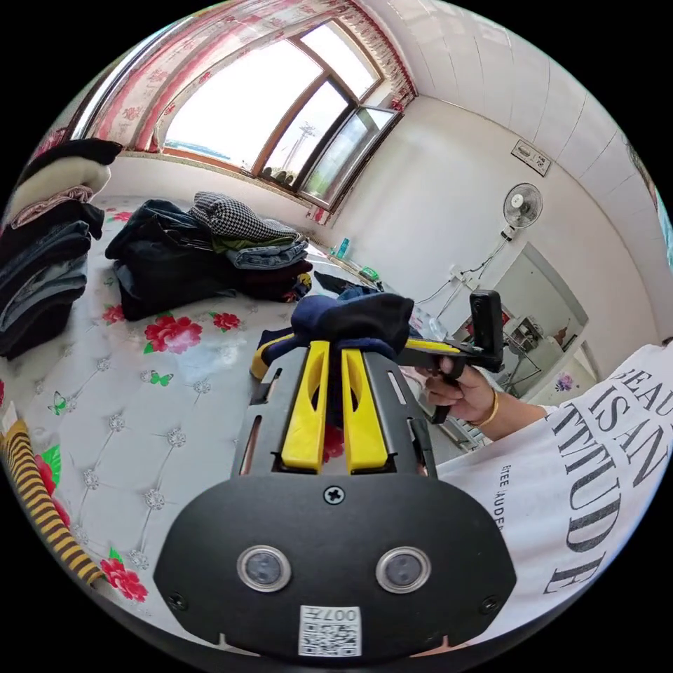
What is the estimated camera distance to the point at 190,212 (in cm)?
50.3

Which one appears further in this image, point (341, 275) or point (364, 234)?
point (364, 234)

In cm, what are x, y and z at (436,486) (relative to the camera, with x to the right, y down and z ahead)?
(3.0, 4.5, 4.7)

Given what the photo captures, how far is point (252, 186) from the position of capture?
4.753 ft

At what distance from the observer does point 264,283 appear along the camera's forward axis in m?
0.698

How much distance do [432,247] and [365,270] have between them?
0.833 meters

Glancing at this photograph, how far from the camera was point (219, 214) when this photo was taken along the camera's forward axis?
468 mm

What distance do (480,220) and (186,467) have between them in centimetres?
272.9

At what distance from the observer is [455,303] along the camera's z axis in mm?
1993

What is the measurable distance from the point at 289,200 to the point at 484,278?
235.0 cm

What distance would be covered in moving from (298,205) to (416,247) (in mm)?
1483

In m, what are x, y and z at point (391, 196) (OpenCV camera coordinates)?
(0.631, -1.734, 1.933)

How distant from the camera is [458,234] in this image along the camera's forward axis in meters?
1.749

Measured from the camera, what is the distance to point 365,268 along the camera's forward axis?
2.282m

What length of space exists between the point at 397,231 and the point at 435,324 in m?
1.167

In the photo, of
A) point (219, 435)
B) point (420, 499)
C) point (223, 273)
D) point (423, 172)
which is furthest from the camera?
point (423, 172)

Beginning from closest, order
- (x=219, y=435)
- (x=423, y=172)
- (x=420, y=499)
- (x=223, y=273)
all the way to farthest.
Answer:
(x=420, y=499) → (x=219, y=435) → (x=223, y=273) → (x=423, y=172)

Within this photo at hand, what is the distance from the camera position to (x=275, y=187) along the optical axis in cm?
175.6

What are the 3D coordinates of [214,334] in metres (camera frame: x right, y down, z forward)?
(-0.351, -0.021, 0.492)

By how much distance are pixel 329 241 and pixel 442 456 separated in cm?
306.9

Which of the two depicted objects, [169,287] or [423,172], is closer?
[169,287]

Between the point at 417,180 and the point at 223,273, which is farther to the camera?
the point at 417,180

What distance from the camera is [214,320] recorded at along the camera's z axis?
532 mm
